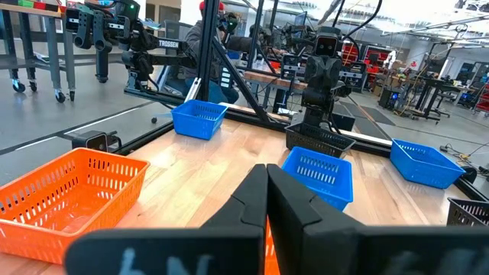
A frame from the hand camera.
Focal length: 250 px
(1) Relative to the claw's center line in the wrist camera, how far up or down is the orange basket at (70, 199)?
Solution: Down: 139 mm
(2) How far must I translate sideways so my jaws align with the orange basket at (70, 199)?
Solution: Left: 243 mm
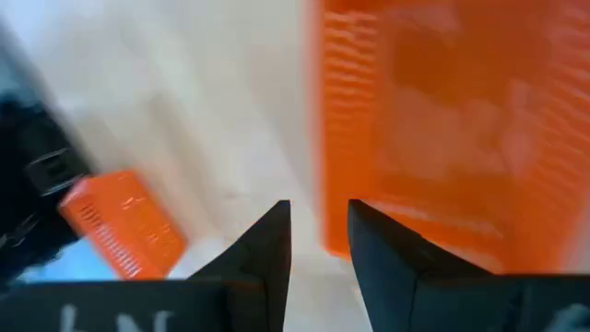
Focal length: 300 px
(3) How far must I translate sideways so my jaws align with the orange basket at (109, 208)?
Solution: Left: 220 mm
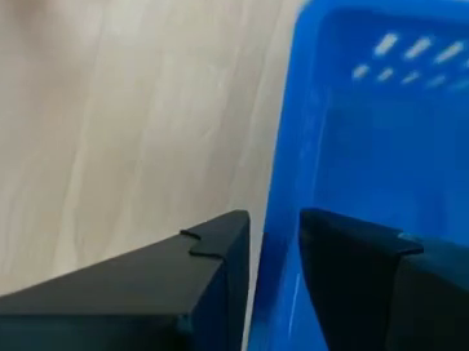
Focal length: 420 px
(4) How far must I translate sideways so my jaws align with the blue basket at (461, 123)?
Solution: Right: 70 mm
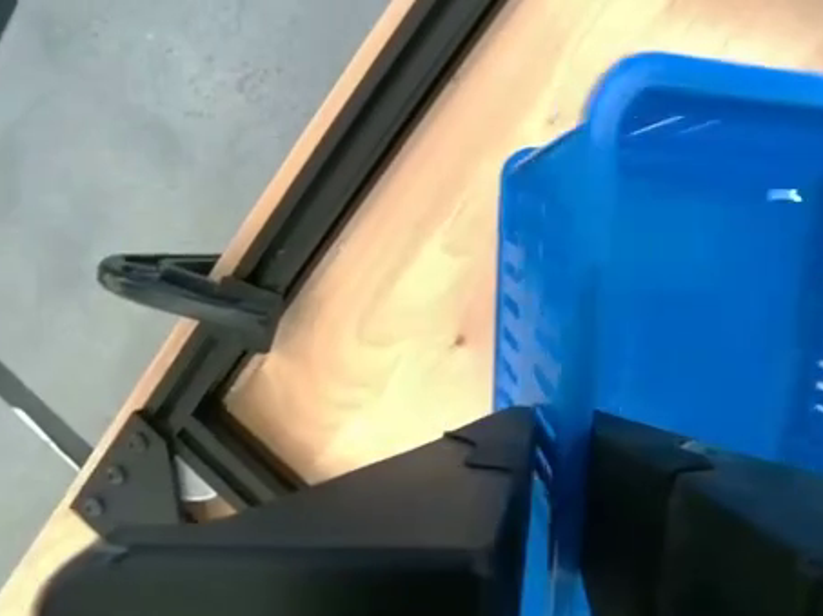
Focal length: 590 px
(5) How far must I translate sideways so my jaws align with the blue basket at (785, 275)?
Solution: Right: 80 mm
